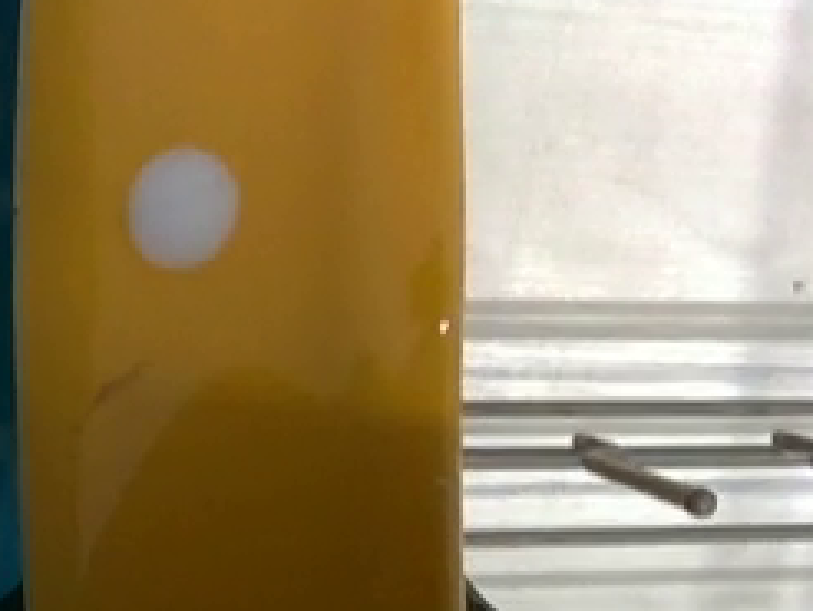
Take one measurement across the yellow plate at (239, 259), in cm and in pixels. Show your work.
Physical size ≈ 2.8 cm
Edges: (21, 368), (458, 365)
Apparent size = sqrt((458 - 21)^2 + (368 - 365)^2) = 437 px
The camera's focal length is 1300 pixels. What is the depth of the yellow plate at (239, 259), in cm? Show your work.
Depth = focal length * physical size / apparent size = 1300 * 2.8 / 437 = 8.3 cm
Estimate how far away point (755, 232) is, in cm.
28.7
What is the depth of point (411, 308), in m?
0.079
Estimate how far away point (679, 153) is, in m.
0.279
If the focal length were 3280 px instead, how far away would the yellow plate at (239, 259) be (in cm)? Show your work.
Depth = focal length * physical size / apparent size = 3280 * 2.8 / 437 = 21.0 cm
